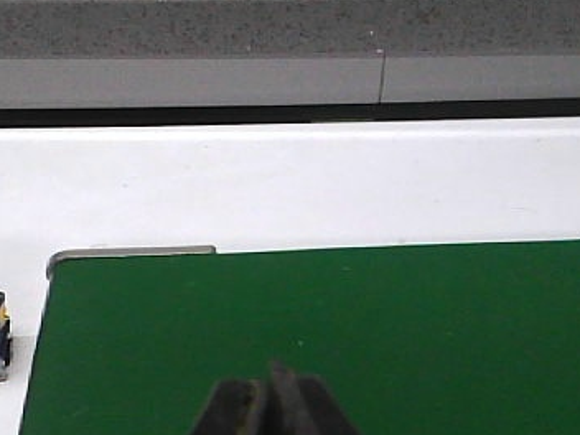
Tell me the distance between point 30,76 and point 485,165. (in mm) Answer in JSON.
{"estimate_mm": 306}
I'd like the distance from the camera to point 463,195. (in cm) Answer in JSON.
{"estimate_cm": 51.3}
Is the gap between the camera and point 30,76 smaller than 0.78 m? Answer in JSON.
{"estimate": true}
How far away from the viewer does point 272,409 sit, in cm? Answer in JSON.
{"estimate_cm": 11.1}
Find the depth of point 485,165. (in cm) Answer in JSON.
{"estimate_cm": 53.4}
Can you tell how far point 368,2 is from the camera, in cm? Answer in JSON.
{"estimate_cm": 50.0}
